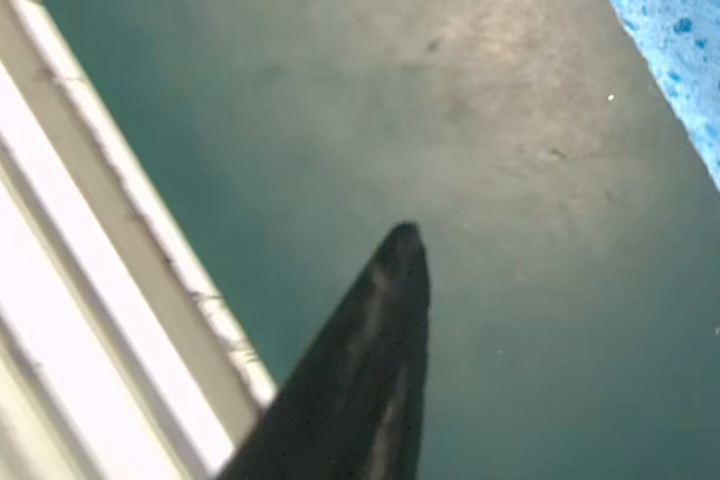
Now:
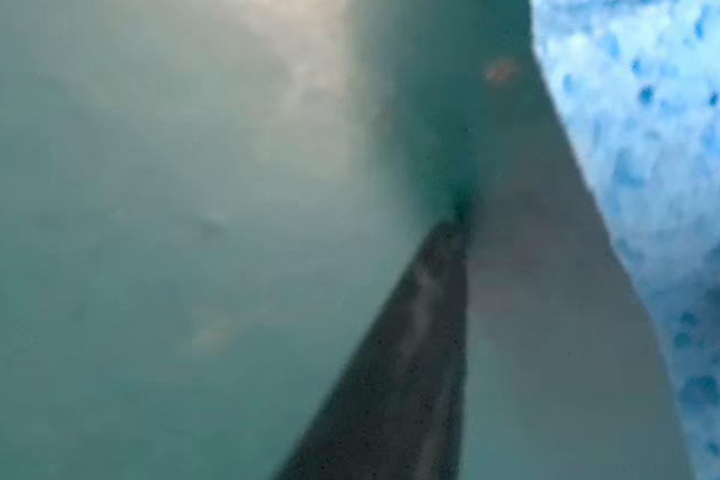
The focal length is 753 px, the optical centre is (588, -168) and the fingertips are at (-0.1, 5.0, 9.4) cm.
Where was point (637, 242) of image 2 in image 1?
[631, 16]
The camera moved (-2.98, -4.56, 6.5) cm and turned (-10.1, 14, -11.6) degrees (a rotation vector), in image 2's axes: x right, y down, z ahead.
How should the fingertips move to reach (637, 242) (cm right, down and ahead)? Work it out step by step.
In image 1: (631, 16)
Lens distortion: small
Without the rotation = (631, 16) rotated by (10.1, -14, 11.6) degrees = (423, -131)
Parallax in y = -131 - 242 = -373 px
Pixels from centre = -131 - (-168) = 37 px
Depth = (focal length * move down - pixels from centre * move ahead) / parallax = (753 * (-4.56) - 37 * 6.5) / (-373) = (-3433.68 - 240.5) / (-373) = -3674.18 / (-373) = 9.9 cm
Right of the camera ≈ 0.6 cm
Down from the camera ≈ 5.0 cm
Offset = (right, down, depth) - fingertips = (0.6, 5.0, 9.9) - (-0.1, 5.0, 9.4) = (0.7, 0.0, 0.5) cm
If I closed now, would that point be between the fingertips? yes
